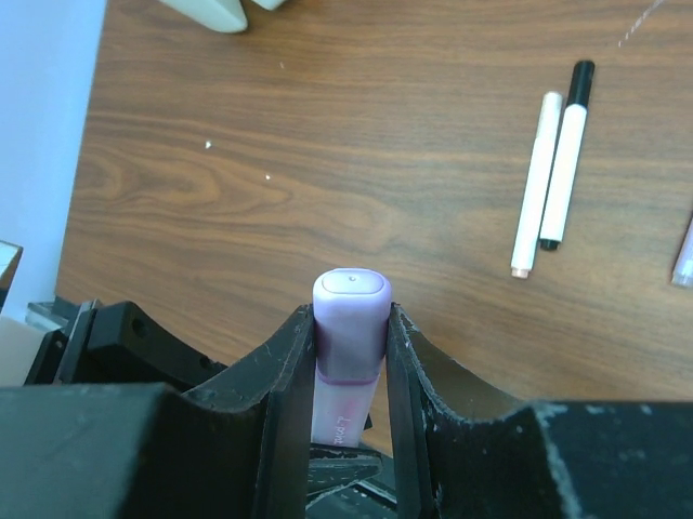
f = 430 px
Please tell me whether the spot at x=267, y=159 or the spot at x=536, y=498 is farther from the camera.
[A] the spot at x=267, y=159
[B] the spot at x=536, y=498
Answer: [A] the spot at x=267, y=159
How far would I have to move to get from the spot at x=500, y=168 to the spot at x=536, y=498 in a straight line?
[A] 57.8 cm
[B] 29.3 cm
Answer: [B] 29.3 cm
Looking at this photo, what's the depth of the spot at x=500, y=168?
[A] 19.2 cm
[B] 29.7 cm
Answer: [B] 29.7 cm
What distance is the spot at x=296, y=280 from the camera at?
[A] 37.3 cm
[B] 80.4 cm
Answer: [A] 37.3 cm
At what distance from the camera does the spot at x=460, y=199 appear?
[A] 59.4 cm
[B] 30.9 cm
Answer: [B] 30.9 cm
